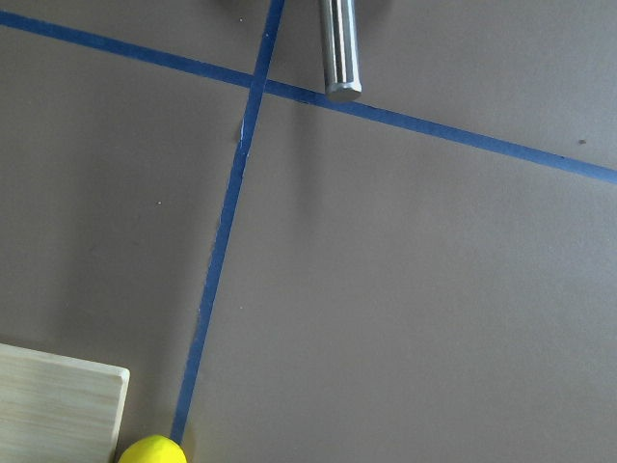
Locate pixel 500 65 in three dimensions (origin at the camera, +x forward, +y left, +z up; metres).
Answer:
(0.346, -0.149, 0.128)

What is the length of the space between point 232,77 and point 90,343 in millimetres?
230

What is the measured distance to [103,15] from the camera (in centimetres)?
32.4

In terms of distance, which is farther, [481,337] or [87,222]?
[481,337]

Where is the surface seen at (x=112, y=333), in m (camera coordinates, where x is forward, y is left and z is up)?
(0.342, 0.151, -0.079)

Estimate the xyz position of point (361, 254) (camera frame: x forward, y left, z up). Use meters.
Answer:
(0.350, -0.040, -0.019)

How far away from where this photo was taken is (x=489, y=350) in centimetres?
36.3

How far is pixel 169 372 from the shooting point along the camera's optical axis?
1.138 ft

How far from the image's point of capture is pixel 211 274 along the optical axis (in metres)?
0.344

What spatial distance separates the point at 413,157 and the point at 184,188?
177 millimetres

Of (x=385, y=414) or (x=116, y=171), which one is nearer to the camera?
(x=116, y=171)

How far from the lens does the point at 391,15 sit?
0.338 m

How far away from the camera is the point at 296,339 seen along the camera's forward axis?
0.352 metres

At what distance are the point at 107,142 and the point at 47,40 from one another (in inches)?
3.28

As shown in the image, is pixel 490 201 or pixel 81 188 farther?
pixel 490 201

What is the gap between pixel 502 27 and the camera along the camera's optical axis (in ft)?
1.130

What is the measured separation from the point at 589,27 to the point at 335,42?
0.248 m

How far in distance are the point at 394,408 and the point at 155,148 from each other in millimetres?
278

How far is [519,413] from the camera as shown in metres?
0.369

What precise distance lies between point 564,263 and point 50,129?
412 millimetres

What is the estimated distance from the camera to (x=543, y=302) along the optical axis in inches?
14.30
